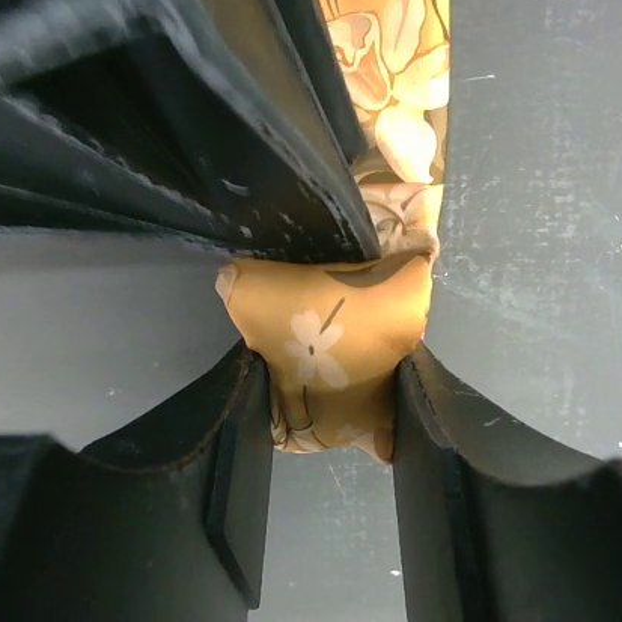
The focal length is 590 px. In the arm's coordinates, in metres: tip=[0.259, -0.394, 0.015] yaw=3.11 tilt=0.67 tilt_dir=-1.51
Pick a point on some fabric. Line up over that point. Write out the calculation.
Fabric: at (332, 329)
Going straight down, the gripper lands at: (332, 337)
Gap right in the image: about 0.003 m
Gap up in the image: about 0.013 m
Image right, in the arm's axes = (cos(yaw), sin(yaw)) = (cos(3.11), sin(3.11)) = (-1.000, 0.032)
Image up, in the arm's axes = (-sin(yaw), cos(yaw)) = (-0.032, -1.000)
Move = gap right * image right + gap up * image up = 0.003 * (-1.000, 0.032) + 0.013 * (-0.032, -1.000) = (-0.003, -0.013) m
New position = tip + move = (0.259, -0.394) + (-0.003, -0.013) = (0.256, -0.407) m
Distance to move = sqrt((-0.003)^2 + (-0.013)^2) = 0.013 m
Lined up to begin with (within 0.02 m)? 0.013 < 0.02, so yes
